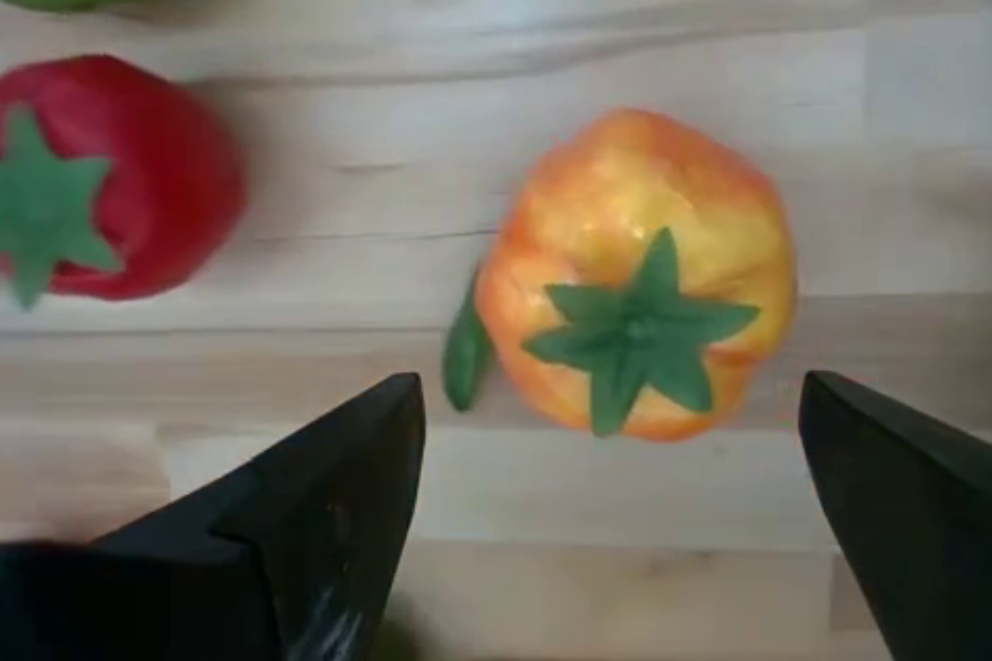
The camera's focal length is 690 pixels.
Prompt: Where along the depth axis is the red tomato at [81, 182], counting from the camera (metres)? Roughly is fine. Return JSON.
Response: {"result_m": 0.17}

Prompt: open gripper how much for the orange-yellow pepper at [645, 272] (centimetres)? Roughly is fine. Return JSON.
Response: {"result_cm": 7}

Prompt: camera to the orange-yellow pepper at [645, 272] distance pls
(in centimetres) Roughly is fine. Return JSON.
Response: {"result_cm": 15}

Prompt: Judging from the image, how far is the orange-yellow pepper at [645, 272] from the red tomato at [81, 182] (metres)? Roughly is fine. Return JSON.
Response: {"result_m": 0.14}

